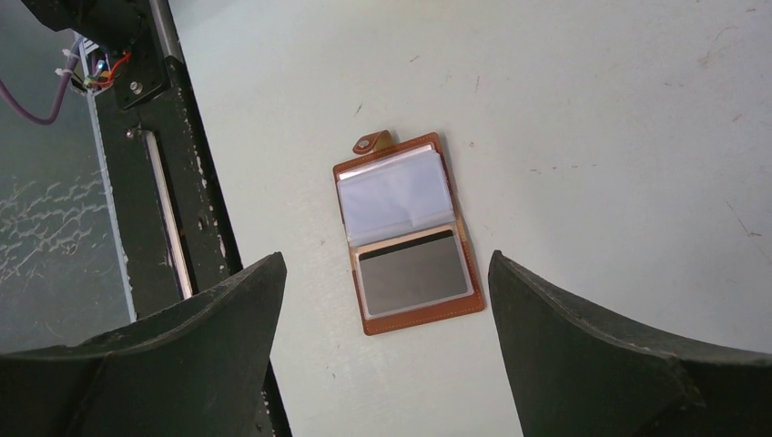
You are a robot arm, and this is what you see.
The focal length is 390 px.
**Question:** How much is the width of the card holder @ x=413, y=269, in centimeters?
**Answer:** Something like 10.0 cm.

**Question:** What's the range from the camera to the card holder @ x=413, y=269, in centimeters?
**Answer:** About 32.9 cm from the camera.

